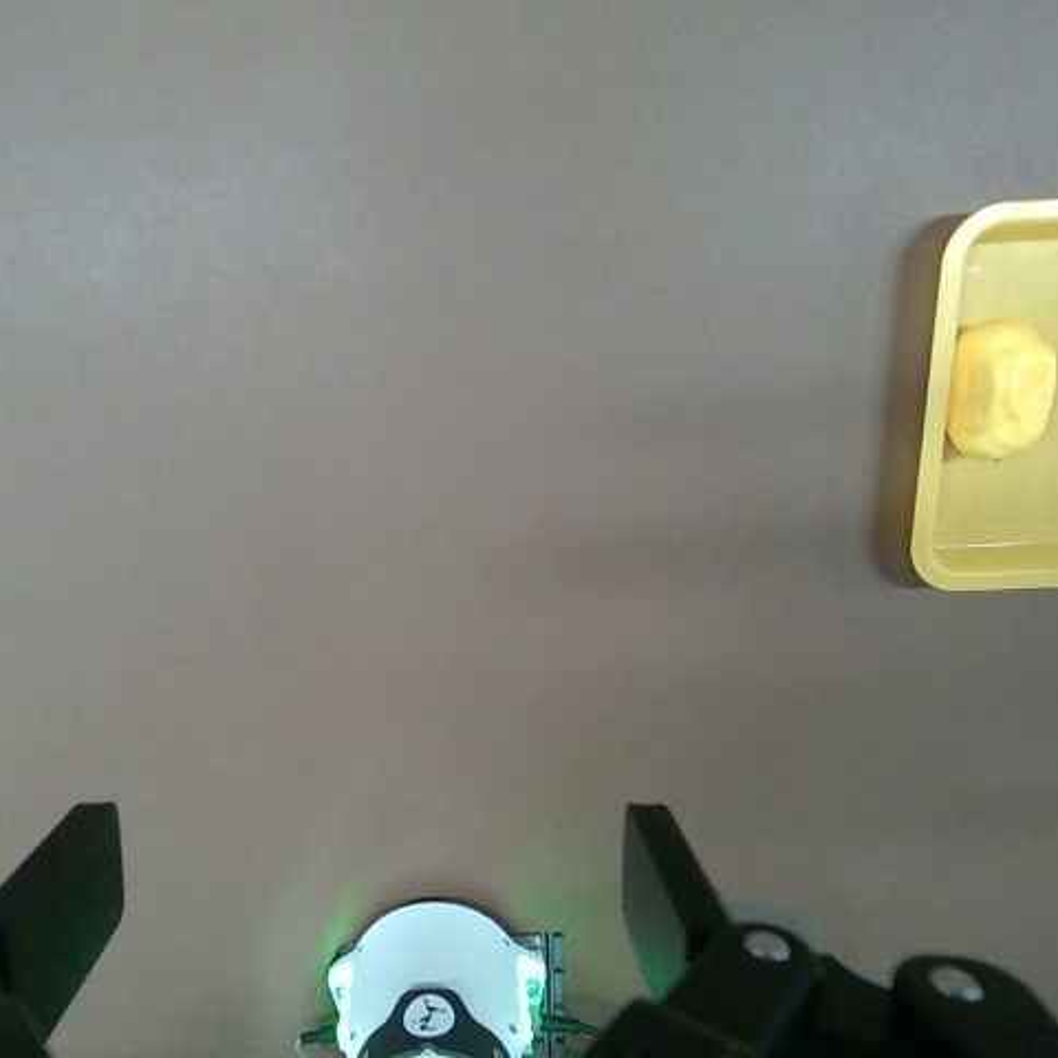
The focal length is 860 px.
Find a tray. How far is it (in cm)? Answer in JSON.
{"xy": [1017, 556], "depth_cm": 60.9}
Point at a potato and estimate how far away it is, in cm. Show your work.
Location: (999, 391)
Endpoints: (994, 458), (1009, 320)
Span in the image = sqrt((1009 - 994)^2 + (458 - 320)^2) = 139 px
True span ≈ 9.1 cm
Depth = focal length * true span / span in the image = 860 * 9.1 / 139 = 56.3 cm
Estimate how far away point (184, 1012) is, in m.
0.76
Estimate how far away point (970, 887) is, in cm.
68.7
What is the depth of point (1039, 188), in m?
0.55
